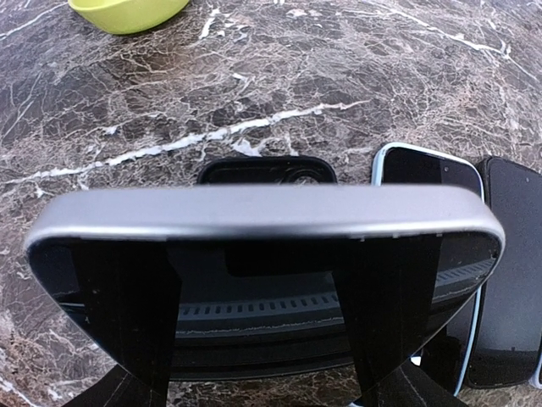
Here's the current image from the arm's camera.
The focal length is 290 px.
### Which is closest to the camera between pixel (x=439, y=113) and pixel (x=395, y=387)?
Pixel (x=395, y=387).

### Which sits further from the lens, pixel (x=66, y=153) or pixel (x=515, y=239)?
Pixel (x=66, y=153).

### Give an estimate of the distance between pixel (x=28, y=313) and pixel (x=395, y=387). Give it in centimetres.
About 22 cm.

### Checking: how far is pixel (x=28, y=313) from my camera right now? Give it in centimetres.
About 14 cm.

### Compute the depth of pixel (x=85, y=356) in camera coordinates. Give it in centimetres.
About 14 cm.

### At what distance from the camera does pixel (x=262, y=103) appear? Give it in centimetres.
About 18 cm.

